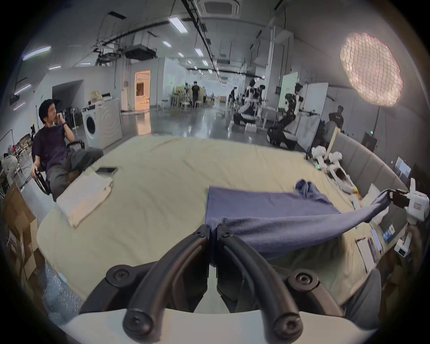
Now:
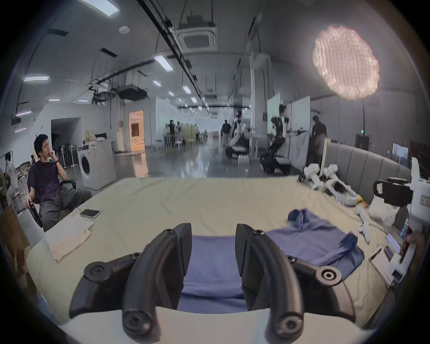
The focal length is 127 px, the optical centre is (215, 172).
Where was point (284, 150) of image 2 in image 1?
[293, 127]
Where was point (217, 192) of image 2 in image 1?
[233, 153]
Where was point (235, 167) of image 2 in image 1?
[241, 134]
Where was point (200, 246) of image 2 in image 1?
[225, 198]
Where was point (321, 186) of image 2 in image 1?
[324, 168]
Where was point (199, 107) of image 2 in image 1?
[209, 71]
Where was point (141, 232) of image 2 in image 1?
[167, 185]
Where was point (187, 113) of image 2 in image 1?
[195, 75]
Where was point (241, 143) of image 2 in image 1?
[250, 112]
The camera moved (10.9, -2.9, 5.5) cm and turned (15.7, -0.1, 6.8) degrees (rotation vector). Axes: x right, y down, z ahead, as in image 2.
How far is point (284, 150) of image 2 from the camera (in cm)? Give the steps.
Match in image 1: (293, 127)
Lens distortion: too large to triangulate
Estimated depth ≈ 347.3 cm
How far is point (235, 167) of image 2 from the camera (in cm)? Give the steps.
Match in image 1: (241, 134)
Lens distortion: small
Corrected for the turn = (241, 134) rotated by (-15.7, 0.1, -6.8) degrees = (238, 167)
Disparity in x = 238 - 235 = 3 px, too small to triangulate
Estimated depth ≈ 316.4 cm
